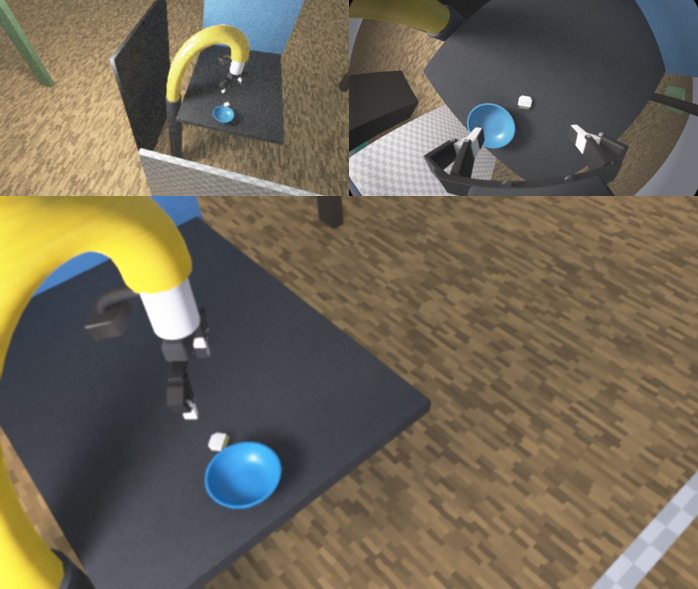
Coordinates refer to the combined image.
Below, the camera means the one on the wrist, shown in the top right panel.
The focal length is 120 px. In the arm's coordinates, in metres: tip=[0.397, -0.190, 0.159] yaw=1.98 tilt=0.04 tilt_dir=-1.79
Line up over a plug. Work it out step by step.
Plug: at (524, 102)
Going straight down, the gripper lands at: (524, 104)
Error right in the picture ~ 0.001 m
Error up in the picture ~ 0.004 m
Picture right, in the arm's axes = (cos(yaw), sin(yaw)) = (cos(1.98), sin(1.98)) = (-0.398, 0.917)
Picture up, in the arm's axes = (-sin(yaw), cos(yaw)) = (-0.917, -0.398)
Move = error right * picture right + error up * picture up = 0.001 * (-0.398, 0.917) + 0.004 * (-0.917, -0.398) = (-0.004, -0.001) m
New position = tip + move = (0.397, -0.190) + (-0.004, -0.001) = (0.393, -0.191) m
Distance to move = sqrt((-0.004)**2 + (-0.001)**2) = 0.004 m
Lined up to begin with (within 0.02 m)? 0.004 < 0.02, so yes
